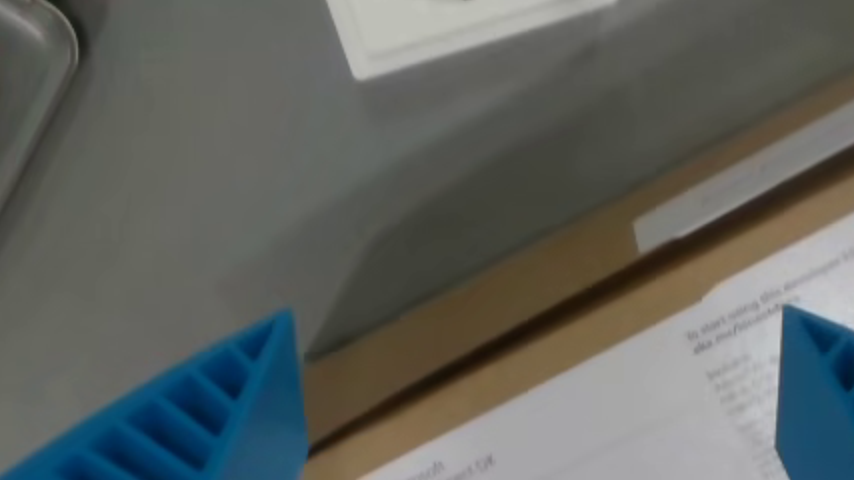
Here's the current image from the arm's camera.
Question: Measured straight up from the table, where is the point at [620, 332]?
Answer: 2.4 inches

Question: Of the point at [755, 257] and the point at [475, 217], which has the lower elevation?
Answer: The point at [475, 217]

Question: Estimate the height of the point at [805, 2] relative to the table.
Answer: 0.0 inches

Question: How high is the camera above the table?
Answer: 12.3 inches

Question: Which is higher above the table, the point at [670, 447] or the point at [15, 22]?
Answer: The point at [670, 447]

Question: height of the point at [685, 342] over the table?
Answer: 2.4 inches

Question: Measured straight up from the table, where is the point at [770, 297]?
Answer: 2.4 inches

